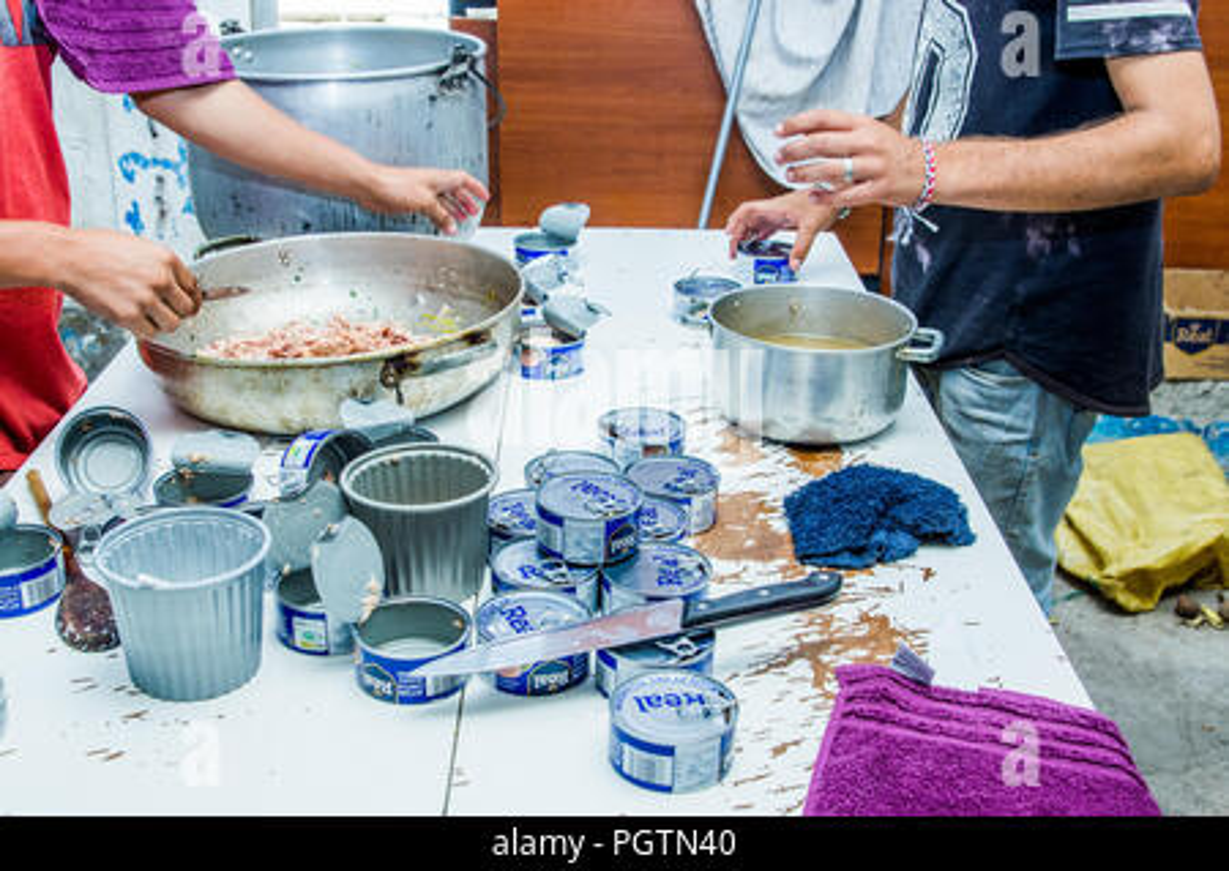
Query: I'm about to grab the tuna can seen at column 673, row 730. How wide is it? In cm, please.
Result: 9 centimeters.
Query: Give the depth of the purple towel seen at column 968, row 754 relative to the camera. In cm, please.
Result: 124 centimeters.
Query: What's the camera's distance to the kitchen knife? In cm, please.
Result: 128 centimeters.
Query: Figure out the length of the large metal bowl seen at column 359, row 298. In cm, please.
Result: 40 centimeters.
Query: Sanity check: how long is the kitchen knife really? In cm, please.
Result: 32 centimeters.
